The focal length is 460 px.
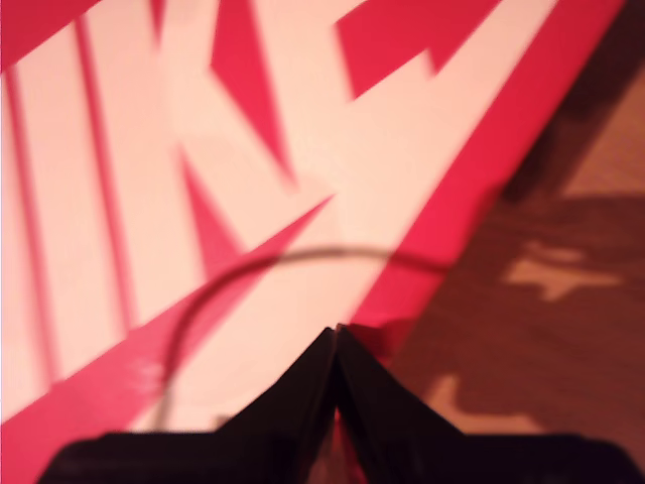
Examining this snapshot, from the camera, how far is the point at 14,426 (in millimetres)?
152

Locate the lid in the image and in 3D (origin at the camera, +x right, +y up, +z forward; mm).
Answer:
(203, 202), at (-41, 13, 151)

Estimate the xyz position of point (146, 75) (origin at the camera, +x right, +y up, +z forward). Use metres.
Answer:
(-0.063, 0.058, 0.159)

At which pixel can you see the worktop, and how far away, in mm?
(544, 334), 138 mm

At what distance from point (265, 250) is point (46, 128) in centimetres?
9.1

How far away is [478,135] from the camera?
0.140 meters

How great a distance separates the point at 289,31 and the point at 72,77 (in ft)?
0.261

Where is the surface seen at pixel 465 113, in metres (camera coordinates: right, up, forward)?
(0.042, 0.040, 0.141)

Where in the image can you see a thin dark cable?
(251, 266)

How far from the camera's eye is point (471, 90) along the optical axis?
142 millimetres

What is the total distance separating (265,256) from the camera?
0.146 meters

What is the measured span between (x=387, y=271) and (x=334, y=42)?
0.251 ft

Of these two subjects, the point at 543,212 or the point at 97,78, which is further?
the point at 97,78

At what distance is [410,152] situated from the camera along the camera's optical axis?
14.2 cm

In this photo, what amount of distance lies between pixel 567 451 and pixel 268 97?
0.427 ft

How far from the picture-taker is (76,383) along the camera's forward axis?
0.494 ft

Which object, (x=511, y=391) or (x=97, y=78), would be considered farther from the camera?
(x=97, y=78)

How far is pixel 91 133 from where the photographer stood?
0.523 feet

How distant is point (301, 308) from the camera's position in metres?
0.142
